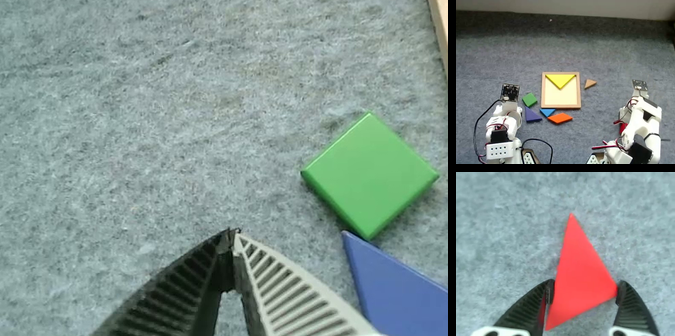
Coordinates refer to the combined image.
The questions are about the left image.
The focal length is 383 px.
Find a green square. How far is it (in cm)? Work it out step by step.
Pixel: (371, 174)
Edge pixels: (335, 140), (403, 210)
Size in the image = √((403 − 335)² + (210 − 140)²) = 98 px
Physical size ≈ 3.4 cm
Distance = focal length × physical size / size in the image = 383 × 3.4 / 98 = 13.3 cm
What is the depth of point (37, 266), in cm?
16.3
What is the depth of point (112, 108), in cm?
17.4
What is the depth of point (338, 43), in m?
0.162
